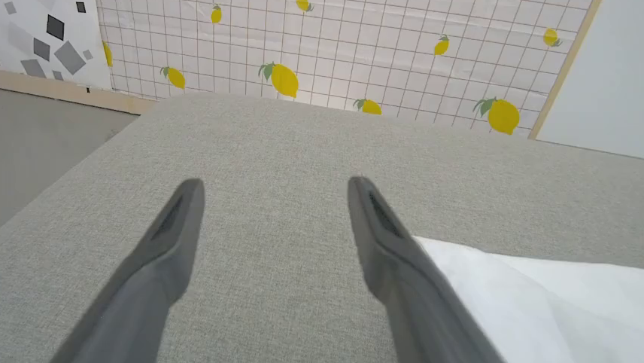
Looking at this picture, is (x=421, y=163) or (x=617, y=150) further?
(x=617, y=150)

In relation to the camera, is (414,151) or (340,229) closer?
(340,229)

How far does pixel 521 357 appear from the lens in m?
0.259

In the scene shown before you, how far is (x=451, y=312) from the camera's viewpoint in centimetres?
7.4

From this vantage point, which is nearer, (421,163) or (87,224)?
(87,224)

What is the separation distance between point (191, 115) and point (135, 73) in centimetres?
76.9

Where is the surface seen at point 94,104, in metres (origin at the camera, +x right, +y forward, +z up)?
(-0.791, 1.175, 0.270)

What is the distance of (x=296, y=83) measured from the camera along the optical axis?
1052 mm

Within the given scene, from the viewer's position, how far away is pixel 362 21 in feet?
3.087

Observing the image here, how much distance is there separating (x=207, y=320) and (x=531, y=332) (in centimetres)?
22.2

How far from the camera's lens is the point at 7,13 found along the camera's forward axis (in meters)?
1.003

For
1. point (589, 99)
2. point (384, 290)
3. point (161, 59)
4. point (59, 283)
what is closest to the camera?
point (384, 290)

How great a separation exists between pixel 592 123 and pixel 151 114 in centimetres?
124.6

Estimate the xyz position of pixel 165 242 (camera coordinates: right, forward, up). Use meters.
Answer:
(-0.037, 0.084, -0.015)

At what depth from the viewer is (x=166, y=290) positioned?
0.081m

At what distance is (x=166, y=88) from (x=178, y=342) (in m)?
1.029

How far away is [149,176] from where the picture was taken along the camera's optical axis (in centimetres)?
36.2

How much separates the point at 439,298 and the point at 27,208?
379 millimetres

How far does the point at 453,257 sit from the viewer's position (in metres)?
0.312

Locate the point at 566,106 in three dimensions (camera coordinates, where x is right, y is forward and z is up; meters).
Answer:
(0.706, 1.165, 0.221)

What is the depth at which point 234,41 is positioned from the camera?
1000 millimetres

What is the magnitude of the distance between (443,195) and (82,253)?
33.4cm

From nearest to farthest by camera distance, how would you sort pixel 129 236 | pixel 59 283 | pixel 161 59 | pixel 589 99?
pixel 59 283, pixel 129 236, pixel 161 59, pixel 589 99
